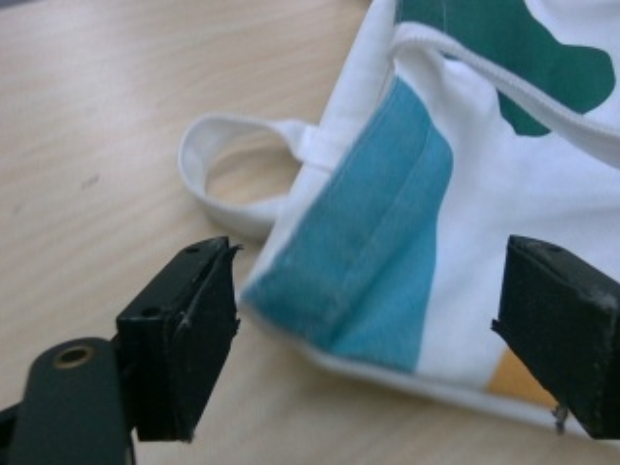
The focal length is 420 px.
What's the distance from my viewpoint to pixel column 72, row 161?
It's roughly 0.217 metres from the lens.
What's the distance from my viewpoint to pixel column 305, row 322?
It's roughly 0.146 metres from the lens.
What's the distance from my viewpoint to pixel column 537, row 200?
It's roughly 0.192 metres from the lens.
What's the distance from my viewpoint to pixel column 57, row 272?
It's roughly 0.182 metres from the lens.
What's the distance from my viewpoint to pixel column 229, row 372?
It's roughly 0.156 metres from the lens.
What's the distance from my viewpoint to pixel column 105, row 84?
It's roughly 0.250 metres from the lens.
